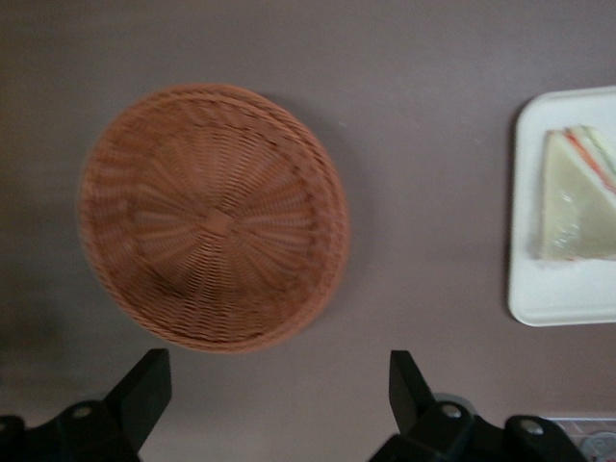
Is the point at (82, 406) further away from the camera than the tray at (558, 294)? No
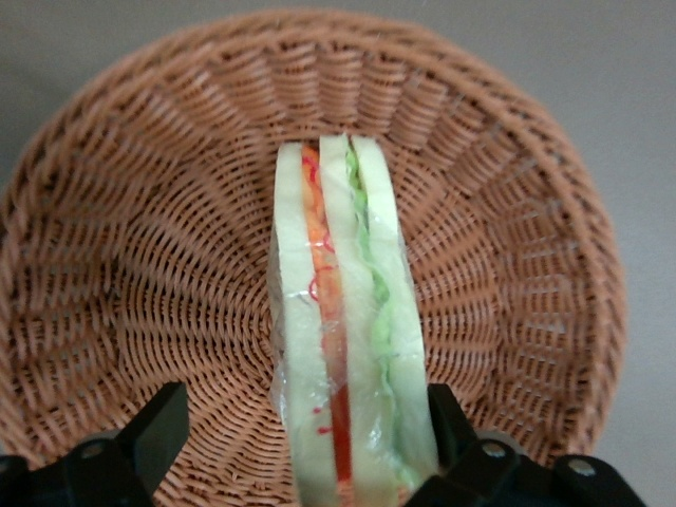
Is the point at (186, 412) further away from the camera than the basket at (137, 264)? No
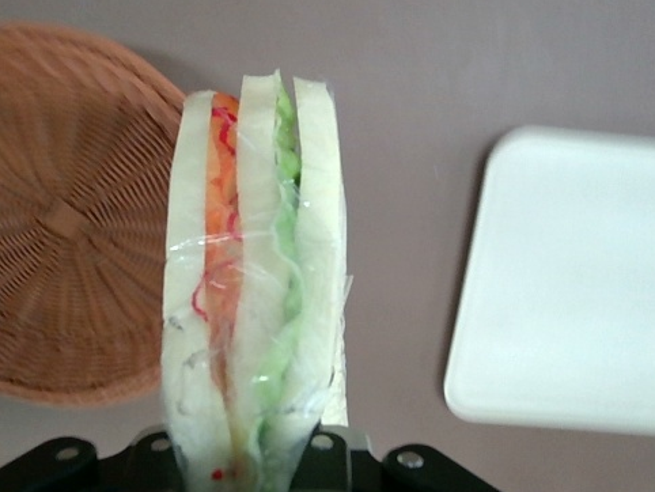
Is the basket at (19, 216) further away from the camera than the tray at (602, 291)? No
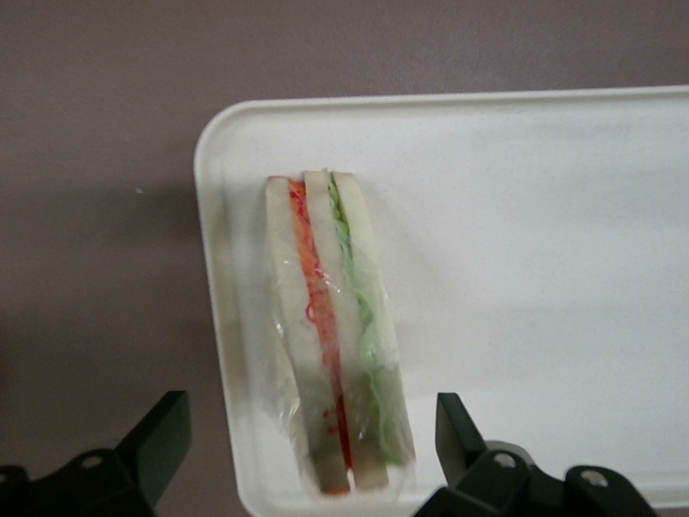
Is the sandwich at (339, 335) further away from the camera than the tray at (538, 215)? No
